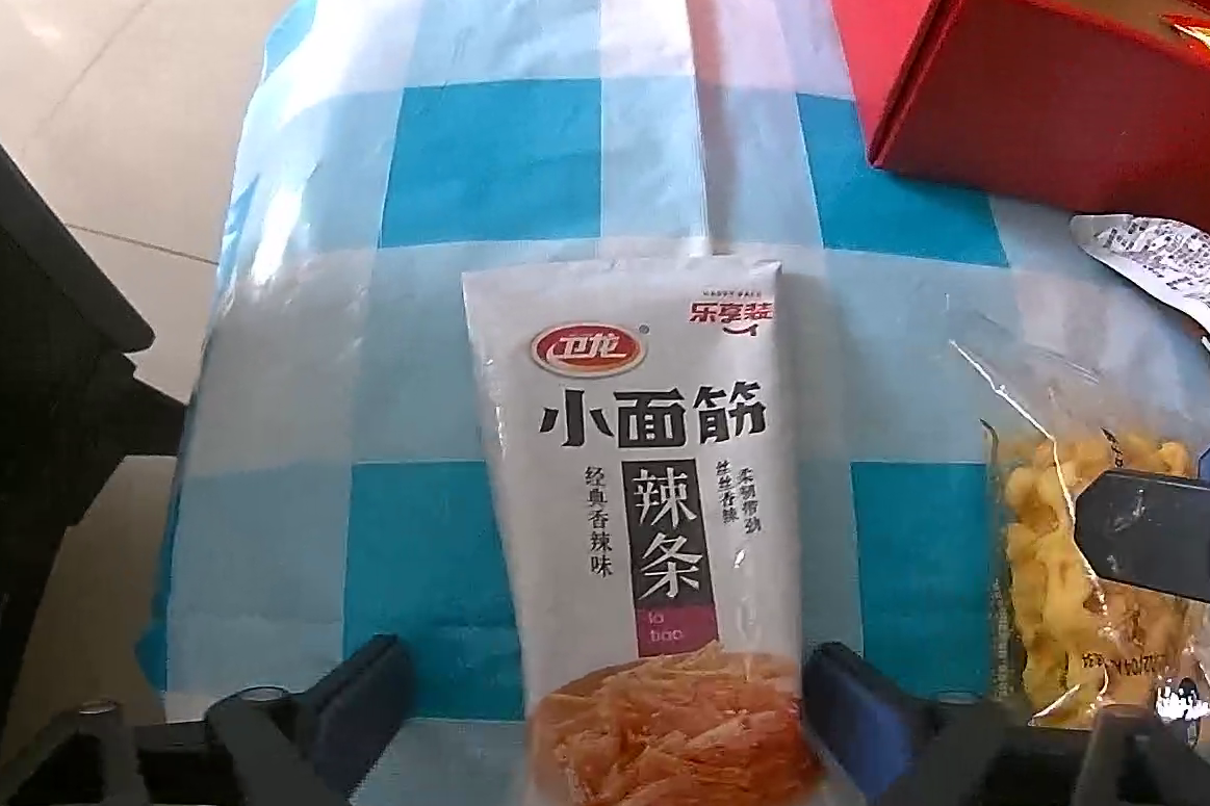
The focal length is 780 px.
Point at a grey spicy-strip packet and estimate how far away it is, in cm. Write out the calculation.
Position in the image: (638, 527)
Edge pixels: (507, 569), (798, 545)
Size in pixels = √((798 − 507)² + (569 − 545)²) = 292 px
Physical size ≈ 6.0 cm
Depth = focal length × physical size ÷ size in pixels = 780 × 6.0 ÷ 292 = 16.0 cm
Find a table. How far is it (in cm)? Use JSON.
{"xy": [554, 122], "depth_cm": 19.5}
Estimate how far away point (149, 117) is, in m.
0.494
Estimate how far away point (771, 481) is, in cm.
16.0
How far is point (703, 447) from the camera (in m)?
0.163
